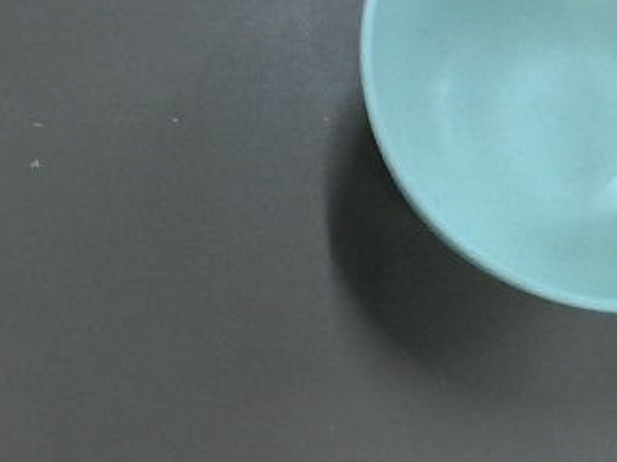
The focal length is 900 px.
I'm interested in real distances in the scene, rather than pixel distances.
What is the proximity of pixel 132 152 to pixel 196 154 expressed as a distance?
1.8 cm

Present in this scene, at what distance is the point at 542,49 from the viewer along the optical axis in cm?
25.4

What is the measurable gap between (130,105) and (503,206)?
10.6 cm

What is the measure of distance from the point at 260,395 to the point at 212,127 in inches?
2.96

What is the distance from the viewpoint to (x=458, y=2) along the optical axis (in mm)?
245

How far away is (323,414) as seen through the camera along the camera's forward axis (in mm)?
237

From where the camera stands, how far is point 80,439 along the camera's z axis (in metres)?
0.233

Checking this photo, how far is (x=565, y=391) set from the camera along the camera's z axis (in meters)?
0.242

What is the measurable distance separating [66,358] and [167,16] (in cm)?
10.0

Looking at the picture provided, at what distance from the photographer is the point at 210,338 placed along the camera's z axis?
23.9cm

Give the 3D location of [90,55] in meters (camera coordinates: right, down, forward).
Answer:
(-0.062, -0.049, 0.252)

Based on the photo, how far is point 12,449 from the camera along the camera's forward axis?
9.10 inches

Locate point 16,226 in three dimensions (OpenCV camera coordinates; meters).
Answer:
(-0.080, -0.001, 0.242)

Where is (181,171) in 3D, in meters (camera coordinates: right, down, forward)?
(-0.035, -0.016, 0.247)

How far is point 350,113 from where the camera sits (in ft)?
0.831

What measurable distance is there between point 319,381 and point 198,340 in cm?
3.4

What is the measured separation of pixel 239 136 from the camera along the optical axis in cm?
25.0

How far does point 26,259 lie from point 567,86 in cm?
15.6
